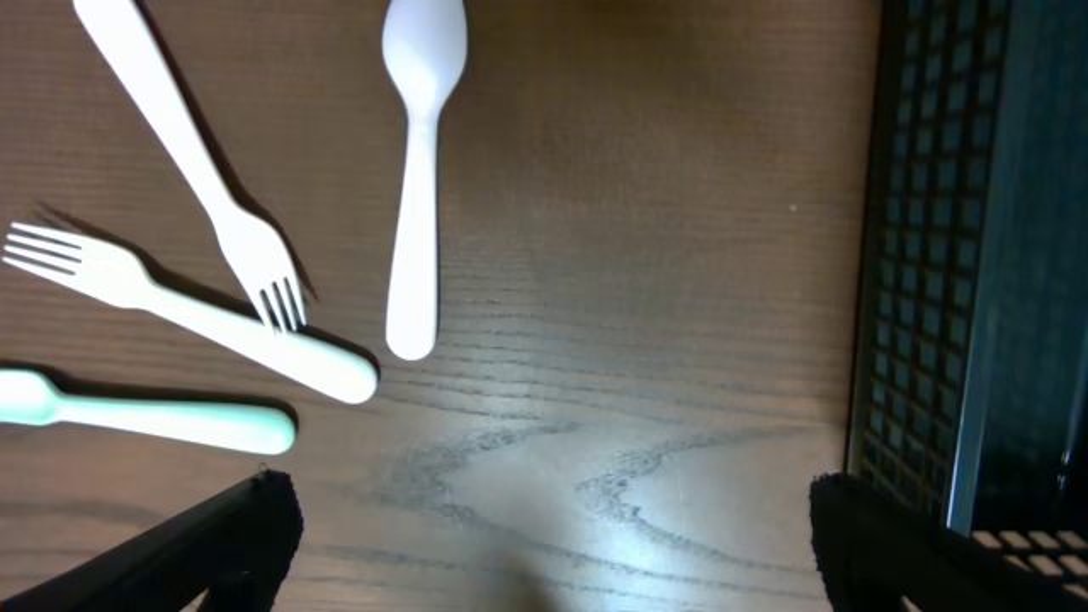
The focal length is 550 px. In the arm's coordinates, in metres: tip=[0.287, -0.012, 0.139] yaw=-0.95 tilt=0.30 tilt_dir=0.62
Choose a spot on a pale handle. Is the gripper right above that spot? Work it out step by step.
Pale handle: pixel (413, 274)
Where the gripper would land: (545, 328)
Gap right in the image: about -0.058 m
Gap up in the image: about 0.023 m
Image right, in the arm's axes = (cos(yaw), sin(yaw)) = (cos(-0.95), sin(-0.95)) = (0.582, -0.813)
Image up, in the arm's axes = (-sin(yaw), cos(yaw)) = (0.813, 0.582)
Move = gap right * image right + gap up * image up = -0.058 * (0.582, -0.813) + 0.023 * (0.813, 0.582) = (-0.015, 0.061) m
Target = tip + move = (0.287, -0.012) + (-0.015, 0.061) = (0.272, 0.049) m
Length of the move = sqrt((-0.015)^2 + 0.061^2) = 0.063 m
Lined up (within 0.02 m)? 0.063 >= 0.02, so no
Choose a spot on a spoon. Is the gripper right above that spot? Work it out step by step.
Spoon: pixel (228, 425)
Where the gripper would land: (545, 328)
Gap right in the image: about -0.144 m
Gap up in the image: about -0.047 m
Image right, in the arm's axes = (cos(yaw), sin(yaw)) = (cos(-0.95), sin(-0.95)) = (0.582, -0.813)
Image up, in the arm's axes = (-sin(yaw), cos(yaw)) = (0.813, 0.582)
Move = gap right * image right + gap up * image up = -0.144 * (0.582, -0.813) + (-0.047) * (0.813, 0.582) = (-0.122, 0.090) m
Target = tip + move = (0.287, -0.012) + (-0.122, 0.090) = (0.165, 0.078) m
Length of the move = sqrt((-0.122)^2 + 0.090^2) = 0.152 m
Lined up (within 0.02 m)? 0.152 >= 0.02, so no
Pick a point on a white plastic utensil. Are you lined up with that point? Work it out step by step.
White plastic utensil: pixel (425, 34)
Where the gripper would land: (545, 328)
Gap right in the image: about -0.049 m
Gap up in the image: about 0.119 m
Image right, in the arm's axes = (cos(yaw), sin(yaw)) = (cos(-0.95), sin(-0.95)) = (0.582, -0.813)
Image up, in the arm's axes = (-sin(yaw), cos(yaw)) = (0.813, 0.582)
Move = gap right * image right + gap up * image up = -0.049 * (0.582, -0.813) + 0.119 * (0.813, 0.582) = (0.068, 0.109) m
Target = tip + move = (0.287, -0.012) + (0.068, 0.109) = (0.355, 0.097) m
Length of the move = sqrt(0.068^2 + 0.109^2) = 0.128 m
Lined up (within 0.02 m)? 0.128 >= 0.02, so no
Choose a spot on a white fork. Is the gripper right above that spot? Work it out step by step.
White fork: pixel (250, 243)
Where the gripper would land: (545, 328)
Gap right in the image: about -0.126 m
Gap up in the image: about 0.036 m
Image right, in the arm's axes = (cos(yaw), sin(yaw)) = (cos(-0.95), sin(-0.95)) = (0.582, -0.813)
Image up, in the arm's axes = (-sin(yaw), cos(yaw)) = (0.813, 0.582)
Move = gap right * image right + gap up * image up = -0.126 * (0.582, -0.813) + 0.036 * (0.813, 0.582) = (-0.044, 0.123) m
Target = tip + move = (0.287, -0.012) + (-0.044, 0.123) = (0.243, 0.111) m
Length of the move = sqrt((-0.044)^2 + 0.123^2) = 0.131 m
Lined up (within 0.02 m)? 0.131 >= 0.02, so no
